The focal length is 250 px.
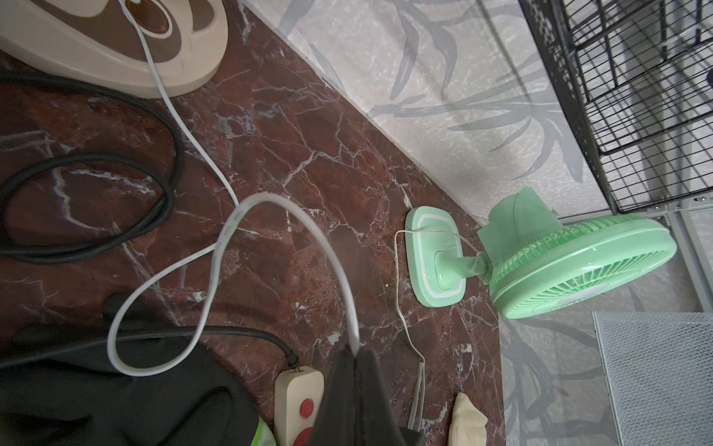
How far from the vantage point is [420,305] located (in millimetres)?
477

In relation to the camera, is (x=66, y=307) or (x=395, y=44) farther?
(x=395, y=44)

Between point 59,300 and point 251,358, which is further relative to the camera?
point 251,358

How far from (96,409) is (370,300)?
0.300 m

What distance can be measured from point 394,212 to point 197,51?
0.359 metres

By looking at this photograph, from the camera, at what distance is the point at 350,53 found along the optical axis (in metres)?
0.422

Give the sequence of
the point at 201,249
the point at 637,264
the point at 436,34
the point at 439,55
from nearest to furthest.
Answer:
the point at 201,249
the point at 637,264
the point at 436,34
the point at 439,55

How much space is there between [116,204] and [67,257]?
0.051m

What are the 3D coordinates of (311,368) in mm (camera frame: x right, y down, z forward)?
(-51, 159, 288)

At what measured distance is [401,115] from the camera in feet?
1.672

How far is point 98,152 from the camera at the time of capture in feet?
0.671

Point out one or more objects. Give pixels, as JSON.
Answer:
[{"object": "white cord", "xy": [264, 197]}]

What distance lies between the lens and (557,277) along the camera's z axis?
11.59 inches

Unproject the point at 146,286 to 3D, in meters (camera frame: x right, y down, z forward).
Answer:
(-0.179, 0.052, 0.215)

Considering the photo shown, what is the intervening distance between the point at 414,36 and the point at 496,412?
0.757 metres

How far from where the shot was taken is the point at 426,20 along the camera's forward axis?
366 mm

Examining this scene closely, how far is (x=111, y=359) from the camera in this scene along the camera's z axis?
184mm

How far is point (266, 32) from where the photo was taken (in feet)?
1.205
